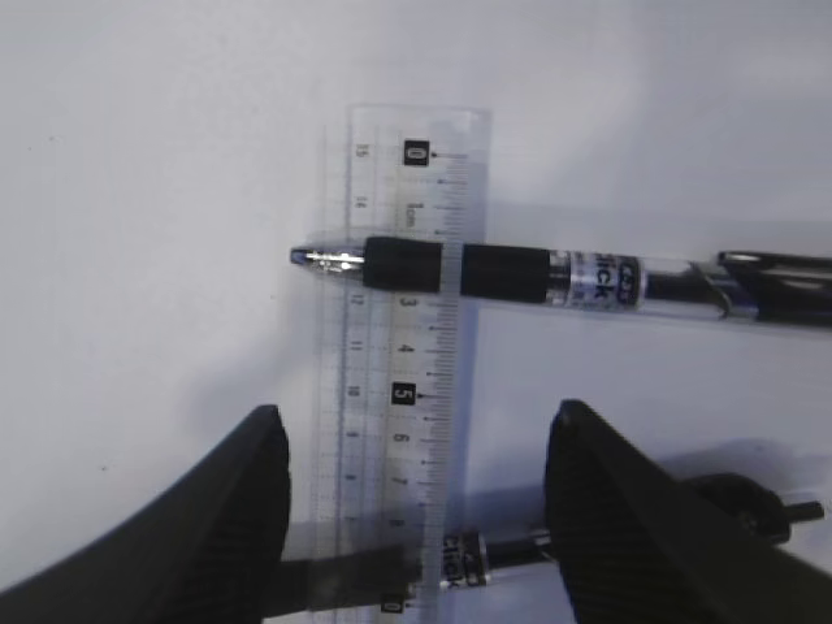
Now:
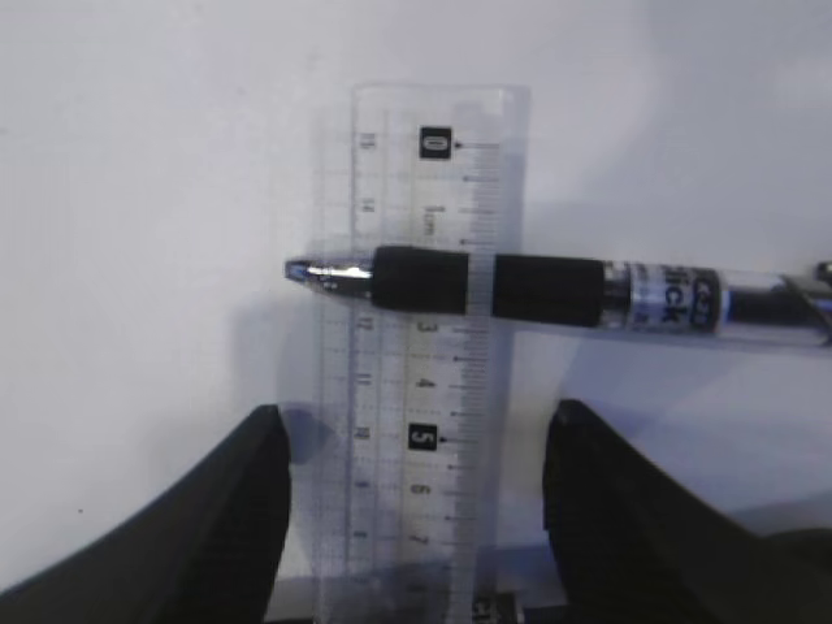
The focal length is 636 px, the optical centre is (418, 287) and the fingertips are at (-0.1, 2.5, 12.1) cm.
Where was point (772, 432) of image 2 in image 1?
[686, 391]
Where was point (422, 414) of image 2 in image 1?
[403, 374]
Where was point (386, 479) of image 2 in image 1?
[373, 429]
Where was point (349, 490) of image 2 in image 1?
[342, 440]
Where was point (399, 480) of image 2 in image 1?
[384, 430]
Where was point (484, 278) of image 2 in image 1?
[454, 262]
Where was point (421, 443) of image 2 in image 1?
[402, 399]
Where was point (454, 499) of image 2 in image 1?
[429, 446]
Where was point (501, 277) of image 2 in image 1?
[467, 262]
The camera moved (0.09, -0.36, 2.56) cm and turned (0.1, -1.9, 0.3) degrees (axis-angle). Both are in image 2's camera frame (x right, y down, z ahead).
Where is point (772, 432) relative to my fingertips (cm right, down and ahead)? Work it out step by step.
In image 1: (686, 391)
Lens distortion: small
With the camera's turn undone = (686, 391) rotated by (-0.1, 1.9, -0.3) degrees = (712, 392)
Parallax in x = 712 − 772 = -60 px
Pixels from centre = 712 − 418 = 294 px
Depth = (focal length × move right − pixels from centre × move ahead) / parallax = (636 × 0.09 − 294 × 2.56) / (-60) = (57.24 − 752.64) / (-60) = -695.4 / (-60) = 11.6 cm
Right of the camera = (x − centre x) × depth / focal length = (772 − 418) × 11.6 / 636 = 6.5 cm
Down from the camera = (y − centre y) × depth / focal length = (432 − 287) × 11.6 / 636 = 2.6 cm
From the fingertips = (right, down, depth) − fingertips = (6.5, 2.6, 11.6) − (-0.1, 2.5, 12.1) = (6.6, 0.1, -0.5) cm
If I closed now, would that point be between the fingertips? no
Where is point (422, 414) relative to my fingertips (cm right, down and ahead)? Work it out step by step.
In image 1: (403, 374)
Lens distortion: small
With the camera's turn undone = (403, 374) rotated by (-0.1, 1.9, -0.3) degrees = (425, 375)
Parallax in y = 375 − 414 = -39 px
Pixels from centre = 375 − 287 = 88 px
Depth = (focal length × move down − pixels from centre × move ahead) / parallax = (636 × (-0.36) − 88 × 2.56) / (-39) = (-228.96 − 225.28) / (-39) = -454.24 / (-39) = 11.6 cm
Right of the camera = (x − centre x) × depth / focal length = (422 − 418) × 11.6 / 636 = 0.1 cm
Down from the camera = (y − centre y) × depth / focal length = (414 − 287) × 11.6 / 636 = 2.3 cm
From the fingertips = (right, down, depth) − fingertips = (0.1, 2.3, 11.6) − (-0.1, 2.5, 12.1) = (0.2, -0.2, -0.5) cm
If I closed now, would that point be between the fingertips? yes
